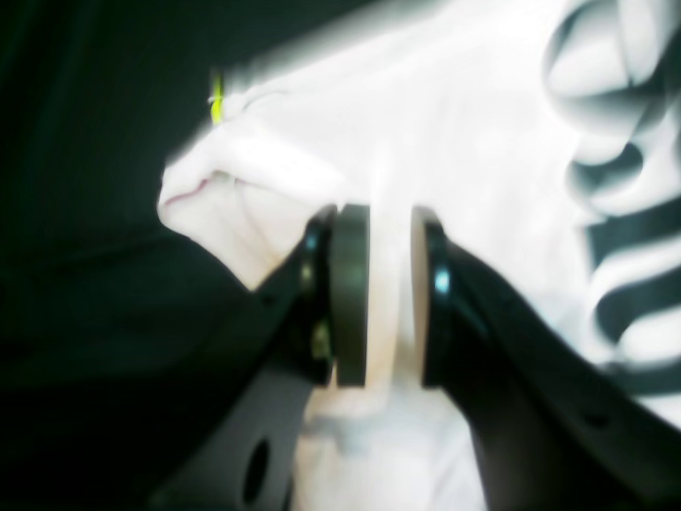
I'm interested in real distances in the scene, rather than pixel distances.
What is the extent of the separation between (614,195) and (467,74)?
0.085 meters

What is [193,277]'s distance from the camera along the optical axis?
280 millimetres

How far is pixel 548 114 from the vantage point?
181 millimetres

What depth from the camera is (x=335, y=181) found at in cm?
22.4

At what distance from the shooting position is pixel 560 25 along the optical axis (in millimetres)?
176

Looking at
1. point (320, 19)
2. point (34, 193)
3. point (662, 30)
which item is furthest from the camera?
point (34, 193)

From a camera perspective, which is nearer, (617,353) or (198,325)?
(617,353)

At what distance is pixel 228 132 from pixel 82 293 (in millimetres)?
170

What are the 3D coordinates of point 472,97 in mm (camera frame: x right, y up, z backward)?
(61, 73, -194)

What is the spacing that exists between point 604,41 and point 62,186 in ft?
1.095

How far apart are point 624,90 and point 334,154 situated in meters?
0.134

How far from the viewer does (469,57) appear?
0.193 meters

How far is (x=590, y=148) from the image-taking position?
0.577 feet

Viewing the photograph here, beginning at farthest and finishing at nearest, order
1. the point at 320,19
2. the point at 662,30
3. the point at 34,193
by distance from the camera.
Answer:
the point at 34,193 → the point at 320,19 → the point at 662,30

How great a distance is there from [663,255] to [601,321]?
3.8cm

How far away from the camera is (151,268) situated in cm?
29.2

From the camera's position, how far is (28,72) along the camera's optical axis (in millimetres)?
313

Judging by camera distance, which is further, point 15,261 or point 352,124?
point 15,261

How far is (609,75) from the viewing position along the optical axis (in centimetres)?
17.0

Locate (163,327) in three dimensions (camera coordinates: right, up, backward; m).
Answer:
(-0.116, -0.048, -0.296)

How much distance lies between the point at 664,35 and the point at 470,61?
0.077 metres

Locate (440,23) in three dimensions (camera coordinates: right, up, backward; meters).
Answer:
(0.046, 0.107, -0.197)

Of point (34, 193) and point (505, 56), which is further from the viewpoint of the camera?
point (34, 193)
